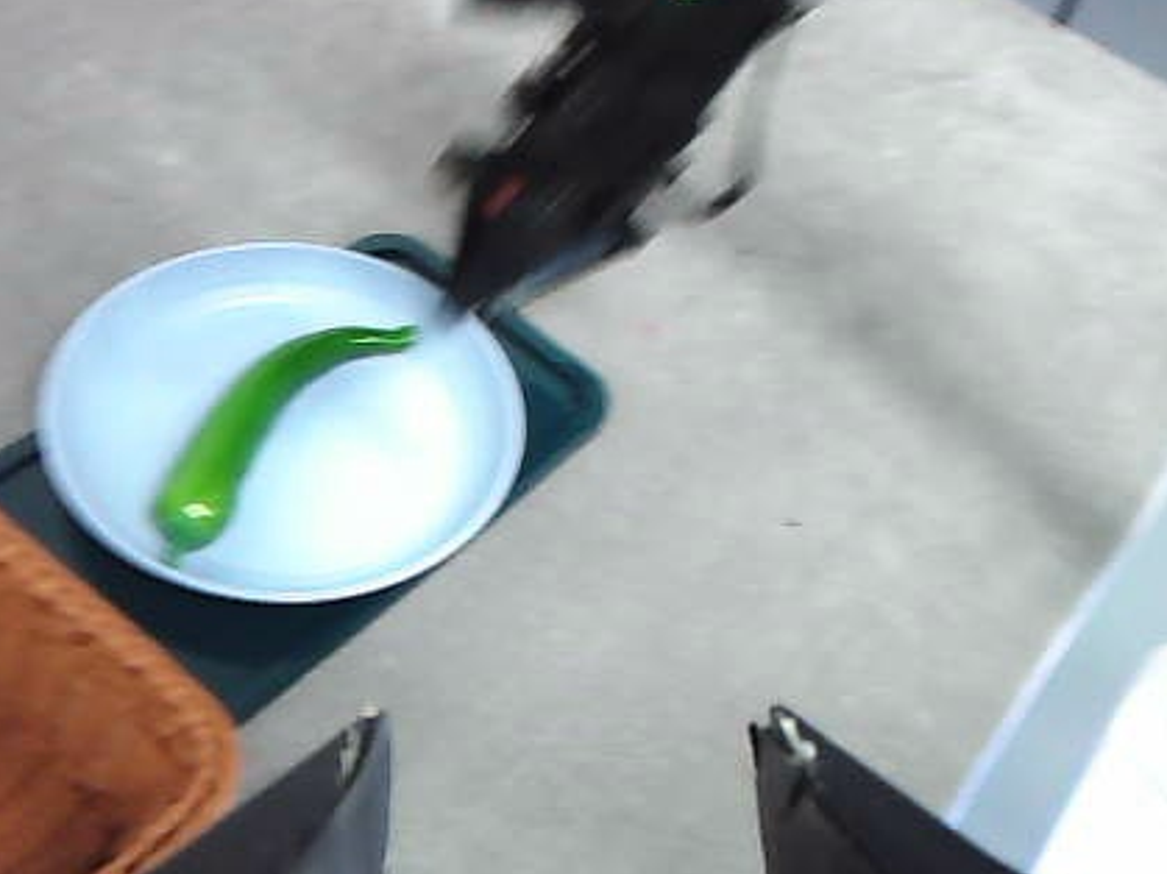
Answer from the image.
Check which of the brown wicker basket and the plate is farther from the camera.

The plate

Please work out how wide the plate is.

0.208 metres

